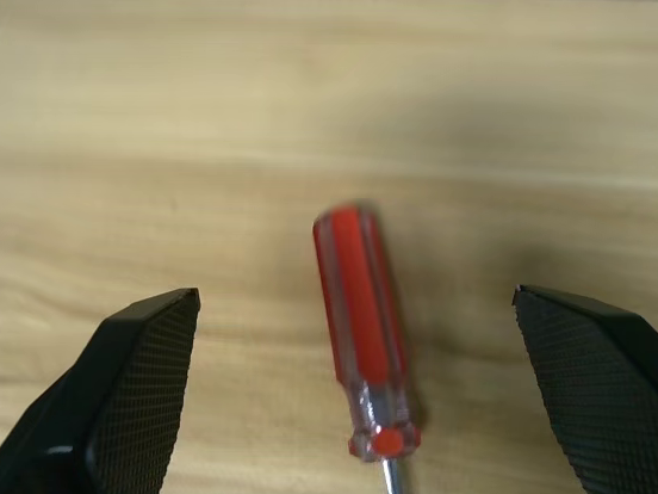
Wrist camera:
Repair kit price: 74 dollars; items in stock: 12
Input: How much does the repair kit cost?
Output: 74 dollars
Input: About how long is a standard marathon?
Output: A standard marathon is about 42.2 kilometers, or 26.2 miles, long.
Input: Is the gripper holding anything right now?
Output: No, its fingers are open and not holding anything.
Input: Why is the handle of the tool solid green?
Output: The handle isn't green; it is red and clear.
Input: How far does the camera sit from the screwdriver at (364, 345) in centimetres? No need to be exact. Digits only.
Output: 15
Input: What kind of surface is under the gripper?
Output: A light wood-grain surface
